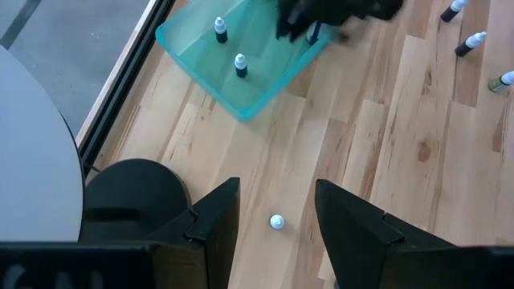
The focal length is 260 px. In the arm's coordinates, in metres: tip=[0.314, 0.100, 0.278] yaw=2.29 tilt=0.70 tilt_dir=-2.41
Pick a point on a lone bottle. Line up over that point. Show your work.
Lone bottle: pixel (276, 222)
Spot straight below the gripper: (269, 227)
Error right in the picture ≈ 0.009 m
Error up in the picture ≈ 0.004 m
Picture right, in the arm's axes = (cos(yaw), sin(yaw)) = (cos(2.29), sin(2.29)) = (-0.659, 0.752)
Picture up, in the arm's axes = (-sin(yaw), cos(yaw)) = (-0.752, -0.659)
Move = error right × picture right + error up × picture up = 0.009 × (-0.659, 0.752) + 0.004 × (-0.752, -0.659) = (-0.009, 0.004) m
Goal = tip + move = (0.314, 0.100) + (-0.009, 0.004) = (0.305, 0.104) m
Distance to move = √((-0.009)² + 0.004²) = 0.010 m
Lined up before the move (within 0.02 m)? 0.010 < 0.02, so yes
